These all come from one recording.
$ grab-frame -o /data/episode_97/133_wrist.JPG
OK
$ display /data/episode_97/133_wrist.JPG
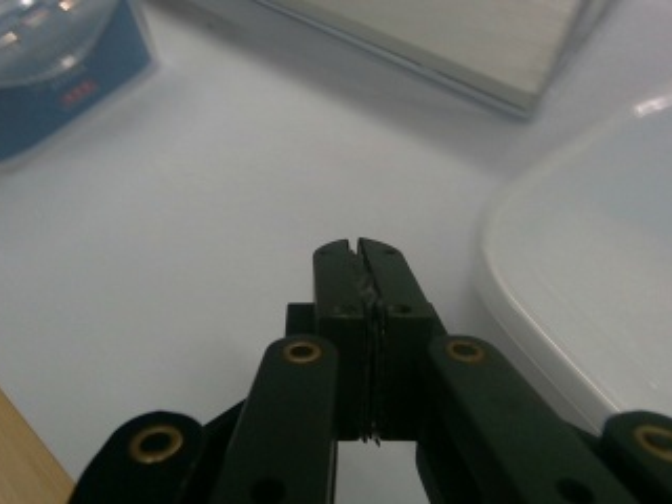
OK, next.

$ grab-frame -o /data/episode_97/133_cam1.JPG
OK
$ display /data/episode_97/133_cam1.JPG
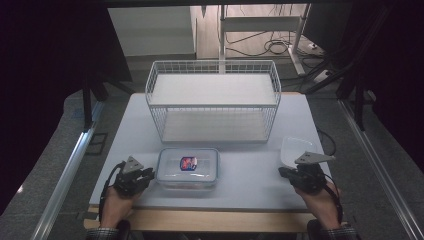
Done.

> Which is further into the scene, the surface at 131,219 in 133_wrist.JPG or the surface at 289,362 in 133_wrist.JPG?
The surface at 131,219 in 133_wrist.JPG is deeper.
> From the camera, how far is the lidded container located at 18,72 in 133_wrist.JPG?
It's about 195 millimetres away.
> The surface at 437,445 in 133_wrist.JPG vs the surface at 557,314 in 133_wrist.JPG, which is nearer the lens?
the surface at 437,445 in 133_wrist.JPG
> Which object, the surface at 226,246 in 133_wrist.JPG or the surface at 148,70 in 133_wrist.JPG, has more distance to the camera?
The surface at 148,70 in 133_wrist.JPG, I'd say.
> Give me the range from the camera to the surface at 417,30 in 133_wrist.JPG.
Depth: 246 millimetres.
